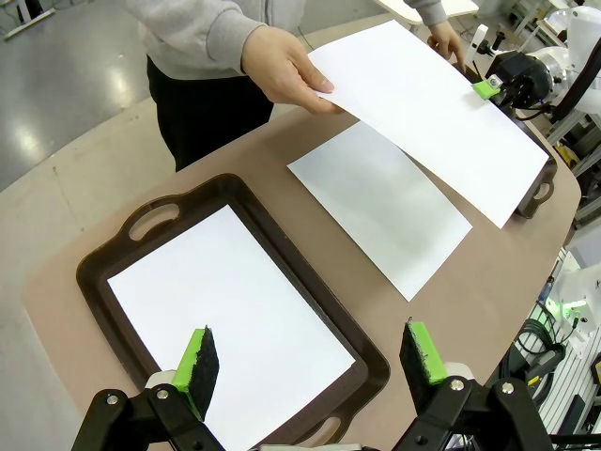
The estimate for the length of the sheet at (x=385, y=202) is 29 cm.
